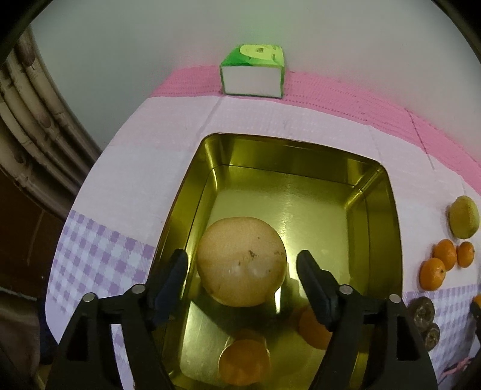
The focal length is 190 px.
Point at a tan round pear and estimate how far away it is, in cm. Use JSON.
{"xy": [240, 261], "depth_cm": 10.5}
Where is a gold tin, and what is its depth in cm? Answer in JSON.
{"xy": [376, 210], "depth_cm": 14.6}
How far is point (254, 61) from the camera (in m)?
0.22
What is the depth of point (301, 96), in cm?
26.5
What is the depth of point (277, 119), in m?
0.24
